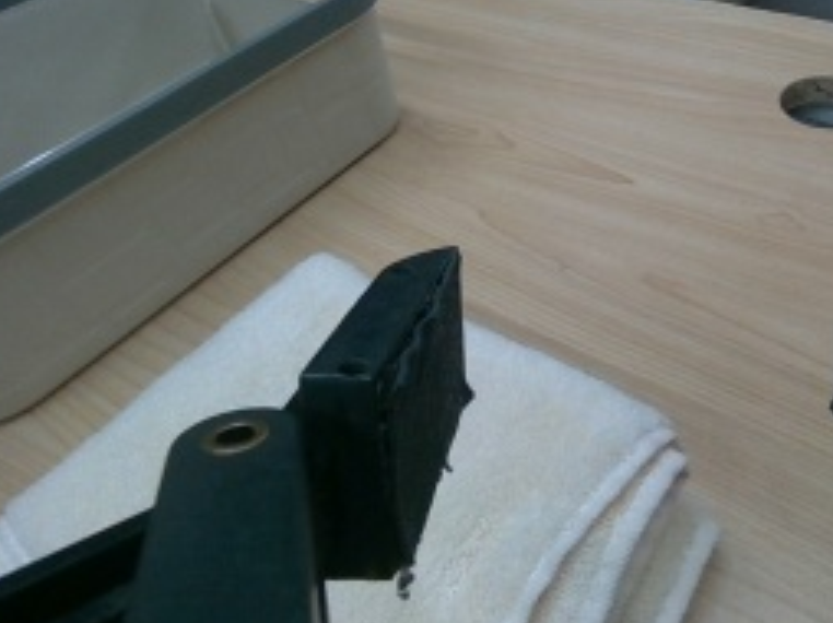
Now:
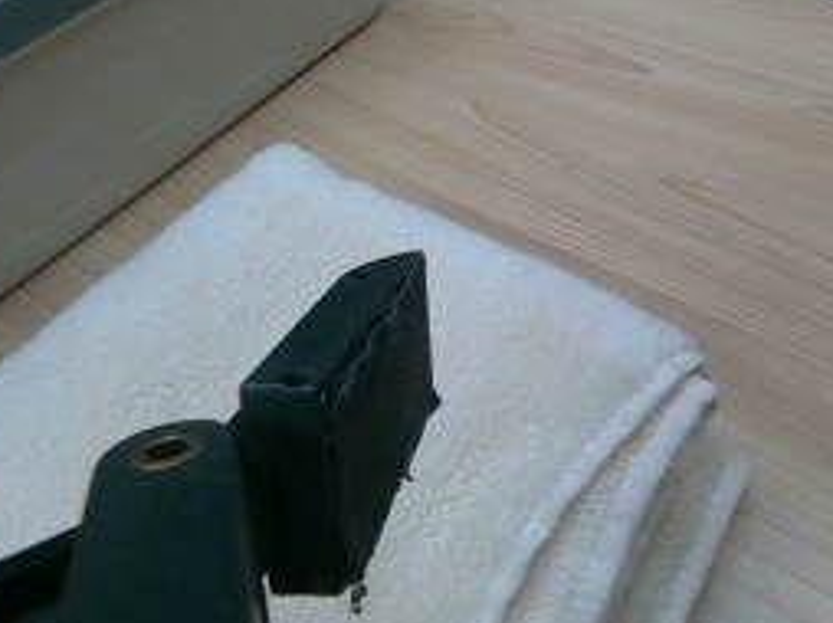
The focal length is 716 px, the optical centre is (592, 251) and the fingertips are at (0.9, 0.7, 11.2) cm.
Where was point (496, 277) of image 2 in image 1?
[505, 367]
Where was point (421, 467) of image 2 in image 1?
[444, 527]
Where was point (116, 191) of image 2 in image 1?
[165, 291]
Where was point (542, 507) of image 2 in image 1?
[544, 558]
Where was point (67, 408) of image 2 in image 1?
[147, 479]
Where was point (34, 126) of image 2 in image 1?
[105, 237]
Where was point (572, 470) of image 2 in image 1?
[569, 527]
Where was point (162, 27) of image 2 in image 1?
[215, 152]
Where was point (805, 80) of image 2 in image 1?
[767, 190]
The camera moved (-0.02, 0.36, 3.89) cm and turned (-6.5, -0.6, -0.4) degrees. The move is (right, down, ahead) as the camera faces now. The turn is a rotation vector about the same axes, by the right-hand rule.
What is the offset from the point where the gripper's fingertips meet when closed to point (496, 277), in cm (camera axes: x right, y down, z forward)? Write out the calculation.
In image 1: (505, 367)
Lens distortion: small
Without the rotation = (505, 367) rotated by (6.5, 0.6, 0.4) degrees = (513, 284)
Shift in x = 513 - 496 = 17 px
Pixels from centre = 513 - 592 = -79 px
Depth = (focal length × move right - pixels from centre × move ahead) / shift = (716 × (-0.02) - (-79) × 3.89) / 17 = (-14.32 - (-307.31)) / 17 = 292.99 / 17 = 17.2 cm
Right of the camera = (x - centre x) × depth / focal length = (496 - 592) × 17.2 / 716 = -2.3 cm
Down from the camera = (y - centre y) × depth / focal length = (277 - 251) × 17.2 / 716 = 0.6 cm
From the fingertips = (right, down, depth) - fingertips = (-2.3, 0.6, 17.2) - (0.9, 0.7, 11.2) = (-3.2, -0.1, 6.0) cm
Between the fingers? no
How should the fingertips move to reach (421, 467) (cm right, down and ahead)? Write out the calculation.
In image 1: (444, 527)
Lens distortion: small
Without the rotation = (444, 527) rotated by (6.5, 0.6, 0.4) degrees = (455, 436)
Shift in x = 455 - 421 = 34 px
Pixels from centre = 455 - 592 = -137 px
Depth = (focal length × move right - pixels from centre × move ahead) / shift = (716 × (-0.02) - (-137) × 3.89) / 34 = (-14.32 - (-532.93)) / 34 = 518.61 / 34 = 15.3 cm
Right of the camera = (x - centre x) × depth / focal length = (421 - 592) × 15.3 / 716 = -3.7 cm
Down from the camera = (y - centre y) × depth / focal length = (467 - 251) × 15.3 / 716 = 4.6 cm
From the fingertips = (right, down, depth) - fingertips = (-3.7, 4.6, 15.3) - (0.9, 0.7, 11.2) = (-4.6, 3.9, 4.1) cm
Between the fingers? no
